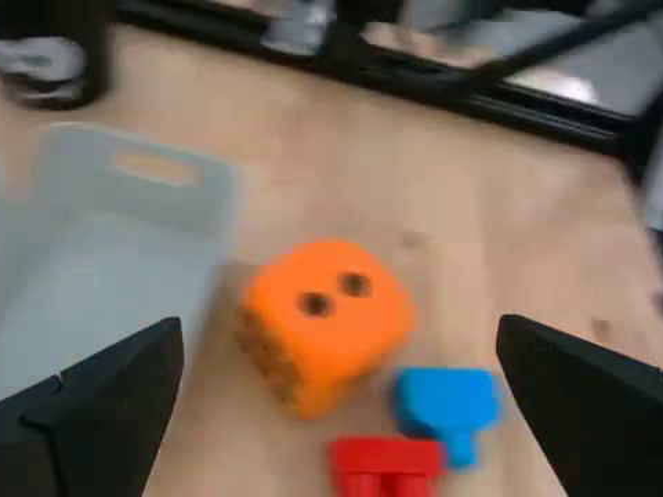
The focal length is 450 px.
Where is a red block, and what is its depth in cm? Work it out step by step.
Pixel: (383, 467)
Edge pixels: (332, 466), (442, 466)
Size in pixels = 442 − 332 = 110 px
Physical size ≈ 6.4 cm
Distance from the camera = focal length × physical size ÷ size in pixels = 450 × 6.4 ÷ 110 = 26.2 cm
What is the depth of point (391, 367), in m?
0.321
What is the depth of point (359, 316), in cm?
24.9
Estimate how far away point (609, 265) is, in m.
0.422
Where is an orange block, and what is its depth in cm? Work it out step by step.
Pixel: (328, 304)
Edge pixels: (271, 264), (368, 372)
Size in pixels = √((368 − 271)² + (372 − 264)²) = 145 px
Physical size ≈ 8.2 cm
Distance from the camera = focal length × physical size ÷ size in pixels = 450 × 8.2 ÷ 145 = 25.4 cm
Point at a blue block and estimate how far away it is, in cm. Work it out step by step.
Pixel: (445, 398)
Edge pixels: (398, 418), (497, 418)
Size in pixels = 497 − 398 = 99 px
Physical size ≈ 6.0 cm
Distance from the camera = focal length × physical size ÷ size in pixels = 450 × 6.0 ÷ 99 = 27.3 cm
